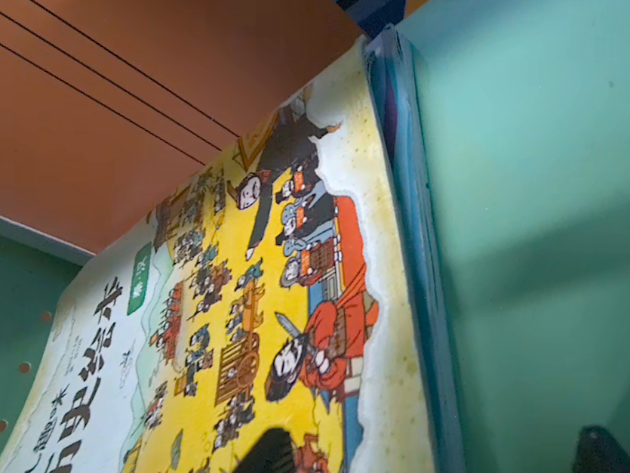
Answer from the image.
Which is nearer to us in this shot, the spot at pixel (449, 267) or the spot at pixel (533, 378)? Reply in plain English.
Weighing the spot at pixel (449, 267) against the spot at pixel (533, 378) for camera distance, the nearer is the spot at pixel (533, 378).
Which sits further from the lens, the spot at pixel (177, 468) or the spot at pixel (201, 7)? Reply in plain English.
From the camera's viewpoint, the farther of the spot at pixel (201, 7) and the spot at pixel (177, 468) is the spot at pixel (201, 7).
How far is the spot at pixel (427, 66) from where the picture was taken? Reply in plain English.
The spot at pixel (427, 66) lies at roughly 191 mm from the camera.
